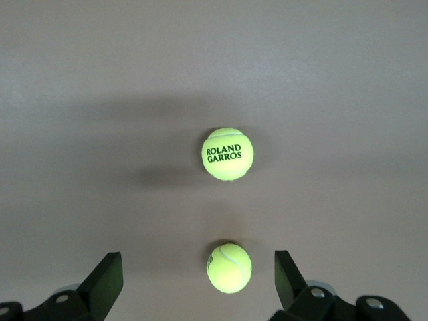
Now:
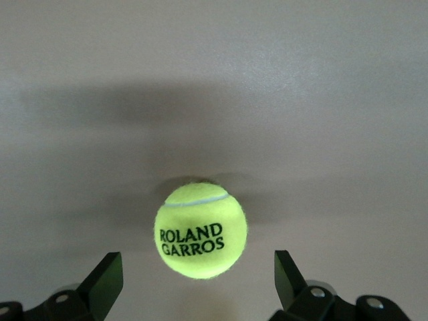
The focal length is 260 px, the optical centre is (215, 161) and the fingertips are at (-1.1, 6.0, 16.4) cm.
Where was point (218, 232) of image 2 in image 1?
[238, 149]
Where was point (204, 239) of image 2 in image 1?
[231, 152]
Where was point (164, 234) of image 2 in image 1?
[209, 151]
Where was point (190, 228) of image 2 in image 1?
[224, 146]
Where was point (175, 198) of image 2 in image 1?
[215, 134]
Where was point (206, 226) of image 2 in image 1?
[232, 145]
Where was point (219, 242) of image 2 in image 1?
[239, 154]
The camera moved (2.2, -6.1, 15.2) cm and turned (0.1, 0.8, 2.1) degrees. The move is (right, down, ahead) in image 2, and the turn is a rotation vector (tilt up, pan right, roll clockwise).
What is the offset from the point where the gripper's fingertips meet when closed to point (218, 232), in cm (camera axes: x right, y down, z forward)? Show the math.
Match in image 1: (238, 149)
Lens distortion: small
Without the rotation = (238, 149) rotated by (-0.1, -0.8, -2.1) degrees = (234, 149)
Shift in y = 149 - 232 = -83 px
Pixels from centre = 149 - 161 = -12 px
Depth = (focal length · move down - pixels from centre · move ahead) / shift = (260 · (-6.1) - (-12) · 15.2) / (-83) = (-1586 - (-182.4)) / (-83) = -1403.6 / (-83) = 16.9 cm
Right of the camera = (x - centre x) · depth / focal length = (218 - 215) · 16.9 / 260 = 0.2 cm
Down from the camera = (y - centre y) · depth / focal length = (232 - 161) · 16.9 / 260 = 4.6 cm
From the fingertips = (right, down, depth) - fingertips = (0.2, 4.6, 16.9) - (-1.1, 6.0, 16.4) = (1.3, -1.4, 0.5) cm
If I closed now, would that point be between the fingertips? maybe
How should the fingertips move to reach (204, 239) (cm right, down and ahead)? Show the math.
Match in image 1: (231, 152)
Lens distortion: small
Without the rotation = (231, 152) rotated by (-0.1, -0.8, -2.1) degrees = (227, 152)
Shift in y = 152 - 239 = -87 px
Pixels from centre = 152 - 161 = -9 px
Depth = (focal length · move down - pixels from centre · move ahead) / shift = (260 · (-6.1) - (-9) · 15.2) / (-87) = (-1586 - (-136.8)) / (-87) = -1449.2 / (-87) = 16.7 cm
Right of the camera = (x - centre x) · depth / focal length = (204 - 215) · 16.7 / 260 = -0.7 cm
Down from the camera = (y - centre y) · depth / focal length = (239 - 161) · 16.7 / 260 = 5.0 cm
From the fingertips = (right, down, depth) - fingertips = (-0.7, 5.0, 16.7) - (-1.1, 6.0, 16.4) = (0.4, -1.0, 0.3) cm
If I closed now, would that point be between the fingertips? yes
